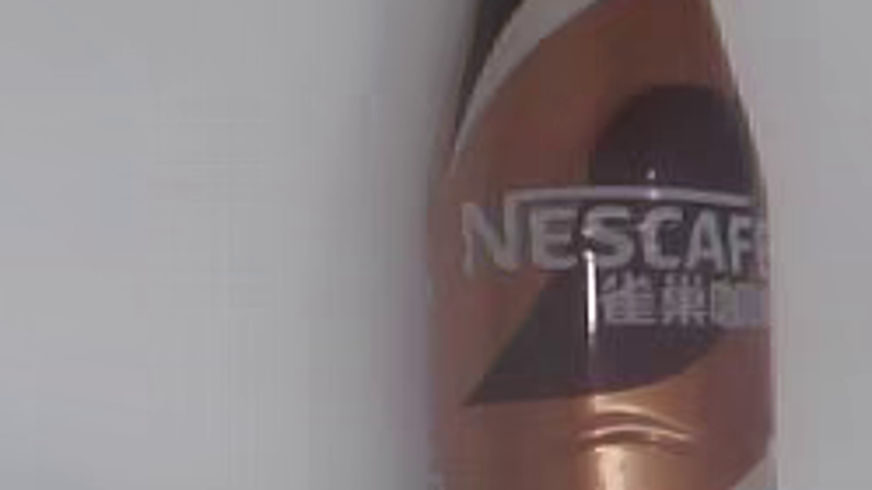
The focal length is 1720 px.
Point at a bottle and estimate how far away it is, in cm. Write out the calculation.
Pixel: (600, 215)
Endpoints: (454, 140), (748, 133)
Apparent size = √((748 - 454)² + (140 - 133)²) = 294 px
Real size ≈ 4.7 cm
Depth = focal length · real size / apparent size = 1720 · 4.7 / 294 = 27.5 cm
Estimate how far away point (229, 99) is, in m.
0.310
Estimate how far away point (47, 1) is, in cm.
30.4
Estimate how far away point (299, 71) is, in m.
0.313
